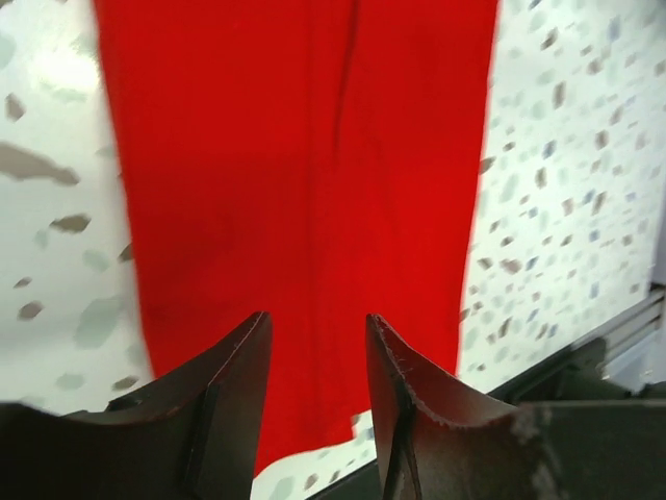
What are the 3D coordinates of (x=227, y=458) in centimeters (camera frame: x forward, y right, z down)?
(8.4, -2.3, 4.3)

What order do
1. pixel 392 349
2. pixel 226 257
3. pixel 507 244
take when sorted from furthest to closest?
pixel 507 244 > pixel 226 257 > pixel 392 349

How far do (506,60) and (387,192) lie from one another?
14.7 cm

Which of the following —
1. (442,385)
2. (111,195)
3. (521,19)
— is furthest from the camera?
(521,19)

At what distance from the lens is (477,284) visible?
1.111ft

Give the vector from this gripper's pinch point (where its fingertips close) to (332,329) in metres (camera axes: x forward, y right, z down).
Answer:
(0.107, 0.004, 0.023)

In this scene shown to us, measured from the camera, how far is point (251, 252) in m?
0.213

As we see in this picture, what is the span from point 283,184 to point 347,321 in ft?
0.322

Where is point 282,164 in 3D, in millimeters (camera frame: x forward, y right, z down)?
(211, -30, -46)

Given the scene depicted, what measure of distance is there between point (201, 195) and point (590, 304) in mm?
469

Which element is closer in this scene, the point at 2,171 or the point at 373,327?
the point at 373,327

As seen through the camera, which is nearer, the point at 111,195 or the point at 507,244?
the point at 111,195

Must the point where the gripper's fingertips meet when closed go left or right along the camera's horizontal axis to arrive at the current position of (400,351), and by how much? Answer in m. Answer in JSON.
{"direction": "right", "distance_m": 0.024}

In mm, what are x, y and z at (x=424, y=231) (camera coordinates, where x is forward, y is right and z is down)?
(283, 59, -15)

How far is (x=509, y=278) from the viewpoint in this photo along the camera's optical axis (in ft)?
1.194

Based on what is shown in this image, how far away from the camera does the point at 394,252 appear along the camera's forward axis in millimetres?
272

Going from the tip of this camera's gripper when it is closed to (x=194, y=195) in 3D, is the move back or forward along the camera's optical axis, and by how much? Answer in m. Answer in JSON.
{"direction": "forward", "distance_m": 0.041}

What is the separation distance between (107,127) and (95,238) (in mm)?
47

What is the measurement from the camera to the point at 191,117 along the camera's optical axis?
0.594 feet

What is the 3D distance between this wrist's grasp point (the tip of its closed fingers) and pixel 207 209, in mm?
85

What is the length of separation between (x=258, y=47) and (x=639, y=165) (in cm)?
48.1

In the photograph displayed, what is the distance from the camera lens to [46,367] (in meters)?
0.174

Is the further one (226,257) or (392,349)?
(226,257)

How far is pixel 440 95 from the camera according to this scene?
260 millimetres

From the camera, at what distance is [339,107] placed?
221 mm

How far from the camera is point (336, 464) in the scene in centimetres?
28.9

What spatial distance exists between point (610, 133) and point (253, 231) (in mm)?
400
